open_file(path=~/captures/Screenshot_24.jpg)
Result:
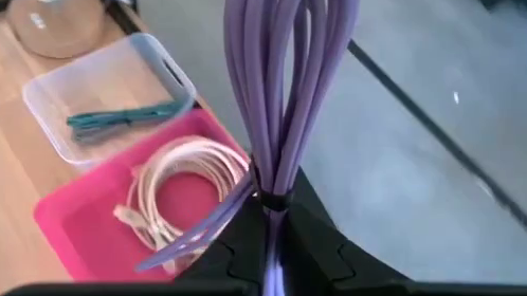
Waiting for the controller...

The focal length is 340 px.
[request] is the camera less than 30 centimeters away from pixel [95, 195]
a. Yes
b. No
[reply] b
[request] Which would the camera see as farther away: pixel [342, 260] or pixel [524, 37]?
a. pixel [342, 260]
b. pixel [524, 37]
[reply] b
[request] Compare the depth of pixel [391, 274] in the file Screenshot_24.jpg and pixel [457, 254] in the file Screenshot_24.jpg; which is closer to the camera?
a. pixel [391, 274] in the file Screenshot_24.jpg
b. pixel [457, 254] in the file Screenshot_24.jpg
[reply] a
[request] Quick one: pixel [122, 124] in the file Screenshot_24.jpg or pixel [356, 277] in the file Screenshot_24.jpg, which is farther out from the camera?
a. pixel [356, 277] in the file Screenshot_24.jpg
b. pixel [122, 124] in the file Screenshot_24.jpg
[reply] b
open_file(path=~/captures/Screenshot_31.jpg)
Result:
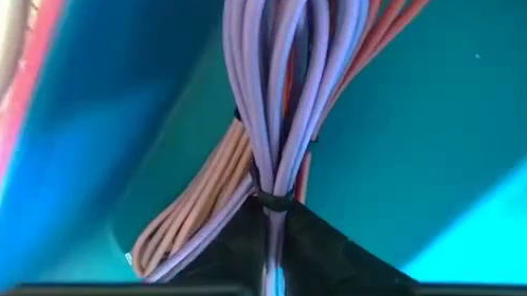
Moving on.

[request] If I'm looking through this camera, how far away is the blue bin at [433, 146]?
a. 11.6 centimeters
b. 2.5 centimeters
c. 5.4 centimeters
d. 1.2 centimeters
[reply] a
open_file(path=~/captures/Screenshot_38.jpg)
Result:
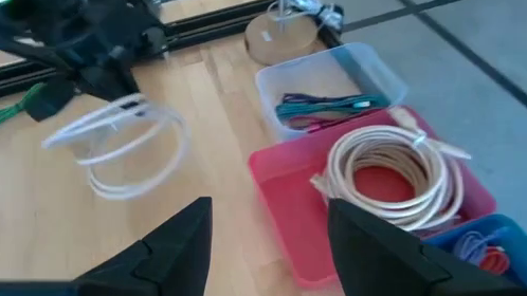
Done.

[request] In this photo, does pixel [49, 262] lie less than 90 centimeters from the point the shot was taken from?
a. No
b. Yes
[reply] b
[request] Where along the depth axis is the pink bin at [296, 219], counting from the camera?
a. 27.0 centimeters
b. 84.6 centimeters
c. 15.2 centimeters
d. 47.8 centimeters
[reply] d
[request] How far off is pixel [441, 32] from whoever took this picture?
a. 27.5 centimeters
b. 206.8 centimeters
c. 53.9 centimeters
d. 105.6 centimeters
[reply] b
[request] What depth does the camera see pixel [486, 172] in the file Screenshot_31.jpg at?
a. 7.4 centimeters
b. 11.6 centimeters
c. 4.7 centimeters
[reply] b
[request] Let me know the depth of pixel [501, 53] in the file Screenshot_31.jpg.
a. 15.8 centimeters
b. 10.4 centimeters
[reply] b
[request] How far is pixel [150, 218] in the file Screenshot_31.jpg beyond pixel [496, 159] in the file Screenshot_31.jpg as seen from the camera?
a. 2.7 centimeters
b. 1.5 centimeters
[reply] a
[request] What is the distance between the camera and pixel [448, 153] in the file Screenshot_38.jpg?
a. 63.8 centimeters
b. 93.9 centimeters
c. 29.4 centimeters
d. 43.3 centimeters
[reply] d
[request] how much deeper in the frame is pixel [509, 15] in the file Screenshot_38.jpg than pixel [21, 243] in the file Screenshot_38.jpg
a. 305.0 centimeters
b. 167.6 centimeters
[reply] b
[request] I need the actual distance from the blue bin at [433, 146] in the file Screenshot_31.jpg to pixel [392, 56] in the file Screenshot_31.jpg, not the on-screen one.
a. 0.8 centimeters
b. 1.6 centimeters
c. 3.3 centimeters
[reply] c
